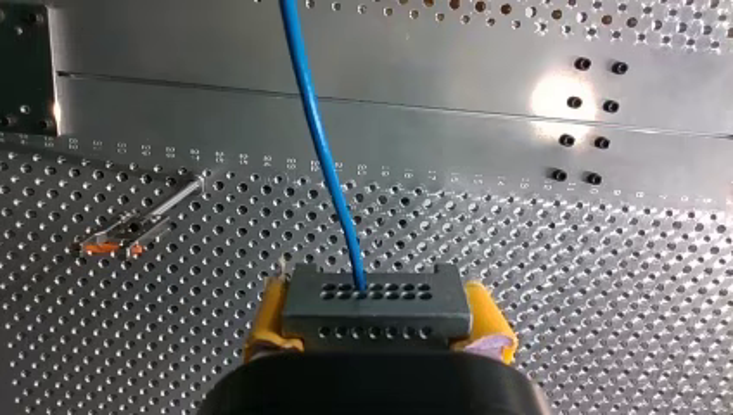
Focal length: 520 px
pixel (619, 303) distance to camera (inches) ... 18.9
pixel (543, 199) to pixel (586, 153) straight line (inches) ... 2.0
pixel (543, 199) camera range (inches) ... 17.7
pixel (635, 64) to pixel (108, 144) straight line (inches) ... 17.0
